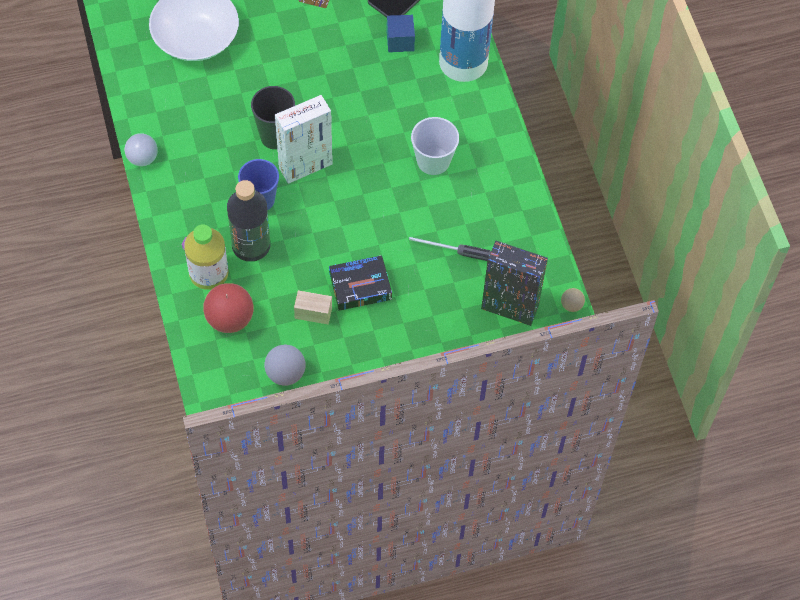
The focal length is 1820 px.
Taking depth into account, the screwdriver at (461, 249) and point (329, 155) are 0.3 metres apart.
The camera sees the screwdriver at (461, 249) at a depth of 3.1 metres.
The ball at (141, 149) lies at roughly 3.1 metres from the camera.
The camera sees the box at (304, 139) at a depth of 3.1 metres.
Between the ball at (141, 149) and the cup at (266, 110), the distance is 0.2 metres.
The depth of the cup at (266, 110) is 3.2 metres.
